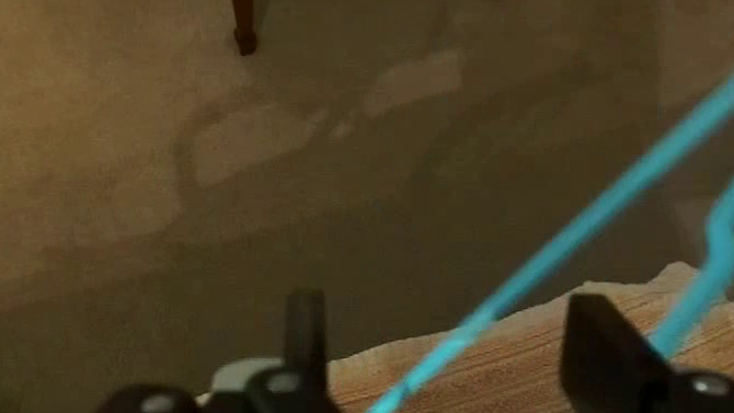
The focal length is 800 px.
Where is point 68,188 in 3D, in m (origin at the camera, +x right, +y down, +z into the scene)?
(-0.496, -0.030, 1.301)

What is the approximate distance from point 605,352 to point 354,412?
1.253 feet

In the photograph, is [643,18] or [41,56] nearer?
[41,56]

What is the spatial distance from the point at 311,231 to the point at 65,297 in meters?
0.416

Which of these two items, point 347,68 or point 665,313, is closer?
point 665,313

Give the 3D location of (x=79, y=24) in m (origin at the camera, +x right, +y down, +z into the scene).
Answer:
(-0.497, -0.314, 1.368)

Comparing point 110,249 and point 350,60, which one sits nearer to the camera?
point 110,249

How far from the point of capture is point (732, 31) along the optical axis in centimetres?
152.1

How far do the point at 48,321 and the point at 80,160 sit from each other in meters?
0.273

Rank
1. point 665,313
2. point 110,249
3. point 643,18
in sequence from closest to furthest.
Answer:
point 665,313 → point 110,249 → point 643,18

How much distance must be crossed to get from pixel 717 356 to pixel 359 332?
0.799 meters

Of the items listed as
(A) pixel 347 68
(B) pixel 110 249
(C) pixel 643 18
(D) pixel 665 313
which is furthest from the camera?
(C) pixel 643 18

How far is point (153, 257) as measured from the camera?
1291mm

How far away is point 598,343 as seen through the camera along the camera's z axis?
0.495 ft

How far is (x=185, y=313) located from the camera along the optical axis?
4.182 ft

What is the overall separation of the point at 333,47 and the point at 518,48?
0.326m

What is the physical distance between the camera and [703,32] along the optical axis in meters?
1.514

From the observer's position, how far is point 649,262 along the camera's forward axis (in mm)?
1388

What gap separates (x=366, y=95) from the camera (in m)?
1.402

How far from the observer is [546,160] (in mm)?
1413

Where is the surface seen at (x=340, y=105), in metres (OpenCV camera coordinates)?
(-0.048, -0.172, 1.391)

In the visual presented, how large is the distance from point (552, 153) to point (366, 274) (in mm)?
386

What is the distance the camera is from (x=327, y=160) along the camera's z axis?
136.5cm
